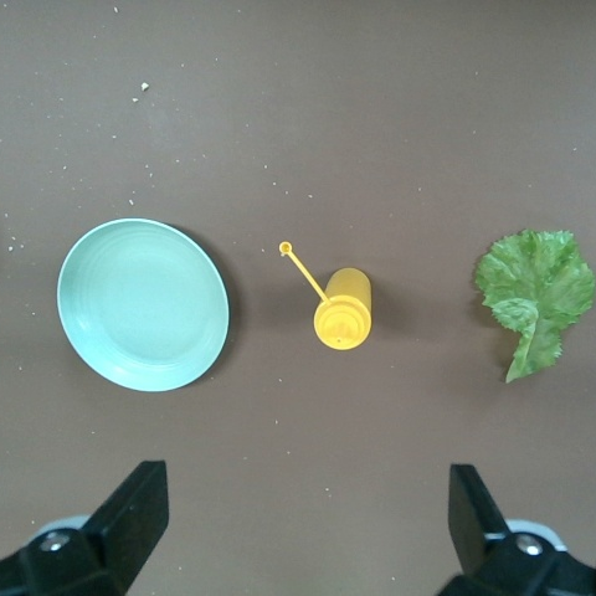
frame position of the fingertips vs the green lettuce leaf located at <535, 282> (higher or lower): lower
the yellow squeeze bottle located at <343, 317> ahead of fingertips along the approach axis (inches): 9.0
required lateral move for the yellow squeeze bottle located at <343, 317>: right
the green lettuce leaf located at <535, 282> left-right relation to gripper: right
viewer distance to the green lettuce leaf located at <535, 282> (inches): 20.1
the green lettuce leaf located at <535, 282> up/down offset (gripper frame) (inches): 1.5 up
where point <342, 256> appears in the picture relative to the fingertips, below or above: above
